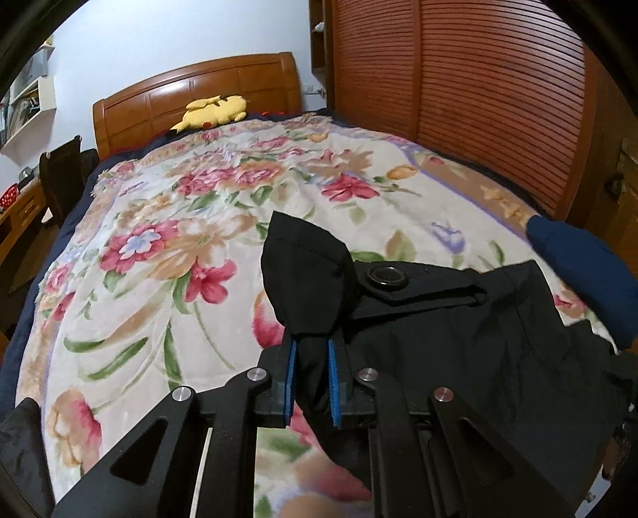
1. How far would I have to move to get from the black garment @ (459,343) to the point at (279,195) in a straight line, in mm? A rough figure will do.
~501 millimeters
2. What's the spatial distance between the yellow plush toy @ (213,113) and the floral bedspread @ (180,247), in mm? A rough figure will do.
Roughly 1108 millimeters.
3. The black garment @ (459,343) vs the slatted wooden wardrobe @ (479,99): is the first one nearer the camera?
yes
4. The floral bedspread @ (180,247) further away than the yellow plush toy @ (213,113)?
no
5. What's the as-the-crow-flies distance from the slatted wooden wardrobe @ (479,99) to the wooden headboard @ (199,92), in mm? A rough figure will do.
Best guess: 1504 millimeters.
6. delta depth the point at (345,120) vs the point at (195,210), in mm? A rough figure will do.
The point at (345,120) is farther by 639 millimeters.
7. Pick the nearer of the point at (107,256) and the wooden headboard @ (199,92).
That's the point at (107,256).
